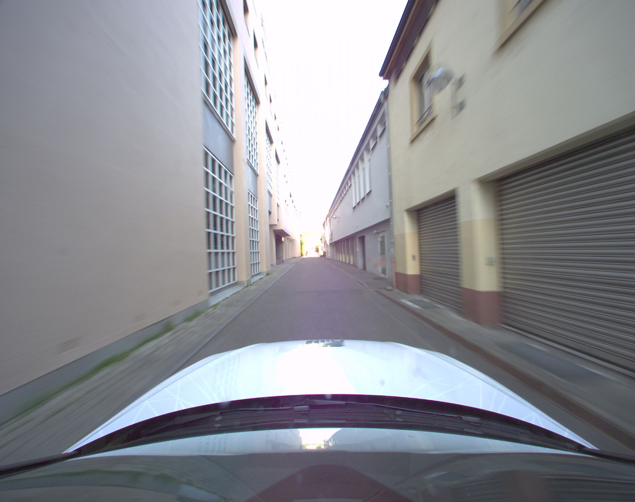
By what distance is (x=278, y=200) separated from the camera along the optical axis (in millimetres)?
23027

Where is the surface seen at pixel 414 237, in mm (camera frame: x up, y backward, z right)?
(394, -8161, 3180)

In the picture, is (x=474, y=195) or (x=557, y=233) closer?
(x=557, y=233)

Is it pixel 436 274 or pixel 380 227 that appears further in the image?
pixel 380 227

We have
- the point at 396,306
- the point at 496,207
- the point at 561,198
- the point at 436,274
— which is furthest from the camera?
the point at 436,274

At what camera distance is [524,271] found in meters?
4.17

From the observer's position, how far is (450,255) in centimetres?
634

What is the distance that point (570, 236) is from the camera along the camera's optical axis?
11.2 feet

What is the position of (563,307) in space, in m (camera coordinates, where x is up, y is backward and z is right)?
(-0.84, -3.54, 3.60)

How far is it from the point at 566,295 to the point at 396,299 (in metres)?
4.15

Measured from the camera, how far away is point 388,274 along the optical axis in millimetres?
10651

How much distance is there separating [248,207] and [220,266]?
3.54 m

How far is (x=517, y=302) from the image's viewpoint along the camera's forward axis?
4.38 metres

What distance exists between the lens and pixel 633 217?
108 inches

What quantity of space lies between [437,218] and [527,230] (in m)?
2.93

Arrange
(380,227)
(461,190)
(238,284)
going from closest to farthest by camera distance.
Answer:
1. (461,190)
2. (238,284)
3. (380,227)

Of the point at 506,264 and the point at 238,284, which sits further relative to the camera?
the point at 238,284

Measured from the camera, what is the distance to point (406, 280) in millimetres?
8277

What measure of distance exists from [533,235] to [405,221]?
4296 mm

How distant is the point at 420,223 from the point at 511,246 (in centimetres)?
362

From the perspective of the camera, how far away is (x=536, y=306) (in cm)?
398

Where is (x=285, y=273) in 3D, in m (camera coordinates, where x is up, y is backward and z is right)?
(-1.59, -16.29, -2.50)

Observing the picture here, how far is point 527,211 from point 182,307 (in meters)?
6.67
